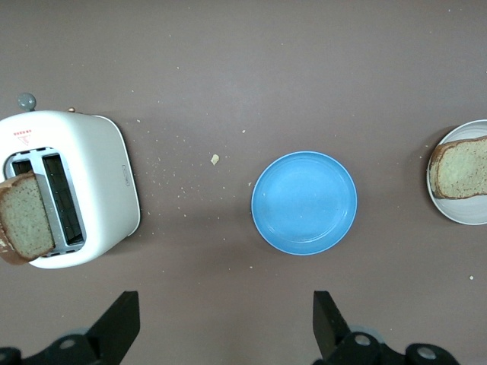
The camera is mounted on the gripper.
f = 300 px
true width of the blue plate (centimetres)	19.8
true distance the toaster at (74,151) to the tan bread slice at (459,161) (centimetres)	63.5
camera-nearest of the toaster and the blue plate	toaster
